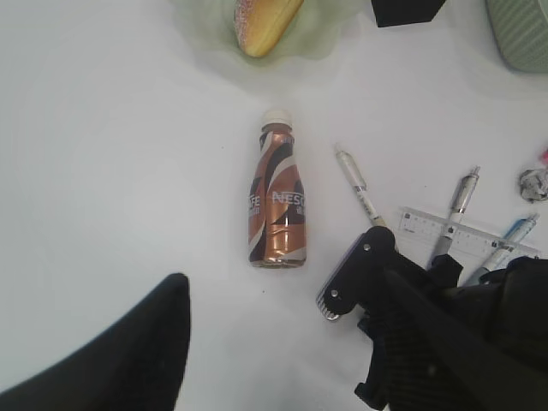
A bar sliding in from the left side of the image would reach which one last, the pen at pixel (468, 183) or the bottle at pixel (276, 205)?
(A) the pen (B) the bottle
(A) the pen
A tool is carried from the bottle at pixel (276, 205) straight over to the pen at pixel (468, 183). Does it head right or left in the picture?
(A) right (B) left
(A) right
